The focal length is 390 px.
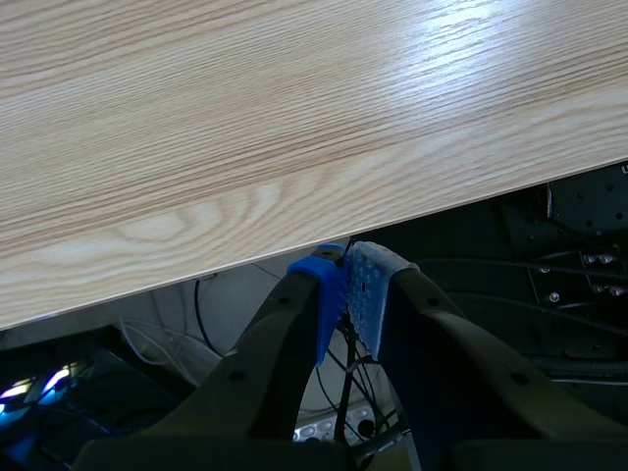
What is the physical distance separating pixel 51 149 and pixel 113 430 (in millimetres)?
771

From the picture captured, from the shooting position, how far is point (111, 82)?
0.206m

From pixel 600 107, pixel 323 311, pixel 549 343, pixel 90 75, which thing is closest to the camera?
pixel 323 311

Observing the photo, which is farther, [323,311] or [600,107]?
[600,107]

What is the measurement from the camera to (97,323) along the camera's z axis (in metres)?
0.971

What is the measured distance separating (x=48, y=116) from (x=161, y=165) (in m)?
0.071

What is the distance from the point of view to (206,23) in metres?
0.203

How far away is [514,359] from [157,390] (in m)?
0.897

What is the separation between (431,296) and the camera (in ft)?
0.296

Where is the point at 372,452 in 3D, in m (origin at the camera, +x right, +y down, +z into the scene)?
(0.062, 0.232, 0.424)

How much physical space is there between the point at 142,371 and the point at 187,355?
11.8cm

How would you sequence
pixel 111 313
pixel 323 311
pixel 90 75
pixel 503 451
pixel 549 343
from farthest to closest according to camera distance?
pixel 111 313, pixel 549 343, pixel 90 75, pixel 323 311, pixel 503 451

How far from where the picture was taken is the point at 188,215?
0.197 metres

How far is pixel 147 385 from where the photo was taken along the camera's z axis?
32.62 inches

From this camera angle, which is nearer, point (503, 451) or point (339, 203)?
point (503, 451)

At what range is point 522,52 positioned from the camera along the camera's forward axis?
0.616ft

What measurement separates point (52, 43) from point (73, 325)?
95.8 centimetres

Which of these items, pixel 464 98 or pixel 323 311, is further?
pixel 464 98

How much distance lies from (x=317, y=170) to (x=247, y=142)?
0.127 feet

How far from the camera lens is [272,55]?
19.9 cm

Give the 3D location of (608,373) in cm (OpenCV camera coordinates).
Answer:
(28.4, 12.6, 37.0)

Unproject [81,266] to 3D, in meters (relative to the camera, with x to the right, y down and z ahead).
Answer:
(-0.123, 0.012, 0.200)

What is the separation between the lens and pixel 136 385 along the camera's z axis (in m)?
0.830
